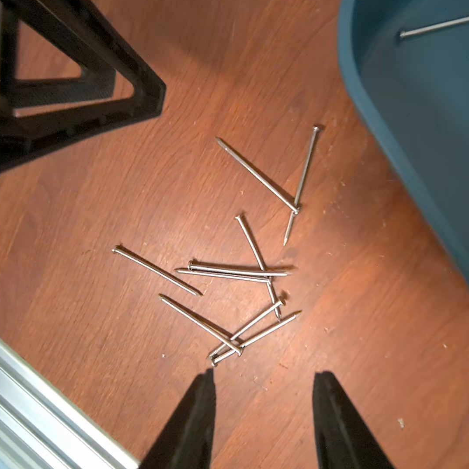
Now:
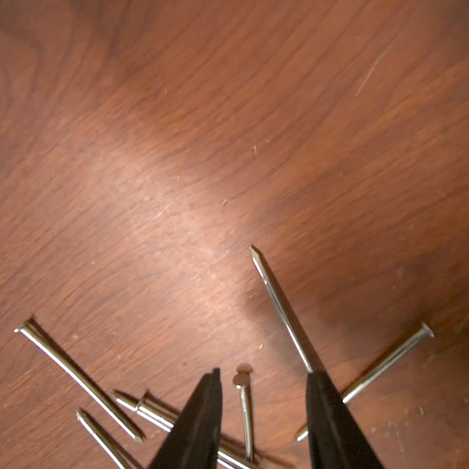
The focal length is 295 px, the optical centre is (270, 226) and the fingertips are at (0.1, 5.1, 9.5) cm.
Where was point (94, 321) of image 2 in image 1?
[152, 227]
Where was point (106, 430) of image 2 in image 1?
[177, 301]
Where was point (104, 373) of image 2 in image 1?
[166, 259]
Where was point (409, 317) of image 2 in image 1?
[307, 132]
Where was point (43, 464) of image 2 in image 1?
[149, 353]
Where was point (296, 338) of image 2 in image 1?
[258, 176]
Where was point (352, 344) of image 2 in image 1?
[287, 164]
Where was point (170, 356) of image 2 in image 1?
[198, 226]
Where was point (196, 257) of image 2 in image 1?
[192, 159]
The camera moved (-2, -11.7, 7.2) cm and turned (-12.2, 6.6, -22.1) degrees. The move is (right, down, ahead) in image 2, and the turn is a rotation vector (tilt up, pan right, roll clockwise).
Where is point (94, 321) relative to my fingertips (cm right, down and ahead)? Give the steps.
Match in image 1: (152, 227)
Lens distortion: small
Corrected for the turn = (152, 227) rotated by (12.2, -6.6, 22.1) degrees = (127, 107)
Disparity in y = 107 - 321 = -214 px
Pixels from centre = 107 - 226 = -119 px
Depth = (focal length * move down - pixels from centre * move ahead) / disparity = (295 * (-11.7) - (-119) * 7.2) / (-214) = (-3451.5 - (-856.8)) / (-214) = -2594.7 / (-214) = 12.1 cm
Right of the camera ~ -7.2 cm
Down from the camera ~ 3.6 cm
Offset = (right, down, depth) - fingertips = (-7.2, 3.6, 12.1) - (0.1, 5.1, 9.5) = (-7.3, -1.5, 2.6) cm
Would the fingertips close on that exact spot? no
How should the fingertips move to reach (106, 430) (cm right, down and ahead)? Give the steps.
Match in image 1: (177, 301)
Lens distortion: small
Corrected for the turn = (177, 301) rotated by (12.2, -6.6, 22.1) degrees = (130, 192)
Disparity in y = 192 - 430 = -238 px
Pixels from centre = 192 - 226 = -34 px
Depth = (focal length * move down - pixels from centre * move ahead) / disparity = (295 * (-11.7) - (-34) * 7.2) / (-238) = (-3451.5 - (-244.8)) / (-238) = -3206.7 / (-238) = 13.5 cm
Right of the camera ~ -7.5 cm
Down from the camera ~ 8.8 cm
Offset = (right, down, depth) - fingertips = (-7.5, 8.8, 13.5) - (0.1, 5.1, 9.5) = (-7.6, 3.7, 4.0) cm
Would the fingertips close on that exact spot? no
